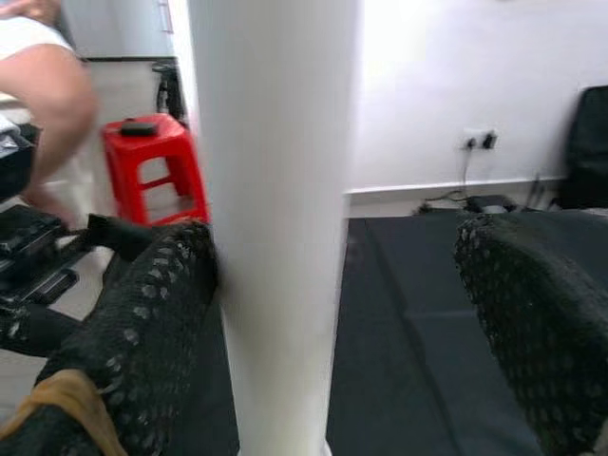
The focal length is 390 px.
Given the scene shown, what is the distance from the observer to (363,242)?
389mm

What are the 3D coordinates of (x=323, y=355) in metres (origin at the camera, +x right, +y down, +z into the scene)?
(0.005, 0.034, 0.099)

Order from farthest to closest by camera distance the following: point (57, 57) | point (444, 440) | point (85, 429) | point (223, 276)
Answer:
point (57, 57) → point (444, 440) → point (223, 276) → point (85, 429)

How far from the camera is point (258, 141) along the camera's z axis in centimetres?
6.5

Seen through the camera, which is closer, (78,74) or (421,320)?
(421,320)

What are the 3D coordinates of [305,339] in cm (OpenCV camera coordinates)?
(0.0, 2.7, 9.0)

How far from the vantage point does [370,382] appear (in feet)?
0.859

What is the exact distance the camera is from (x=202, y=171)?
7.5 centimetres

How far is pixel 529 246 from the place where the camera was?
0.074 meters

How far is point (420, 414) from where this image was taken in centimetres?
24.4

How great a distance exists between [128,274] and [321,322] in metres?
0.043

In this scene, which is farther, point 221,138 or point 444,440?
point 444,440

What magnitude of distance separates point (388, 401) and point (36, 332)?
0.687ft

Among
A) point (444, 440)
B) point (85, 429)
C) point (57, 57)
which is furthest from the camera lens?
point (57, 57)

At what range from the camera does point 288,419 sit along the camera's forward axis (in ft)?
0.335

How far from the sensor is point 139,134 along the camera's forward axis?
0.746m

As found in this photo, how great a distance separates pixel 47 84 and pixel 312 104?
2.569 ft

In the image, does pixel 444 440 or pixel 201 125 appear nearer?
pixel 201 125

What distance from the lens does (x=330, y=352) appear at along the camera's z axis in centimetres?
10.3

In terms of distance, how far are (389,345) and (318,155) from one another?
0.250 metres

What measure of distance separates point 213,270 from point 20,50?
77.2 cm

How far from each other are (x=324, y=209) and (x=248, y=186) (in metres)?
0.015

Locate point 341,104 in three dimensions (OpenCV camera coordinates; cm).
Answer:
(0.6, -2.0, 6.5)
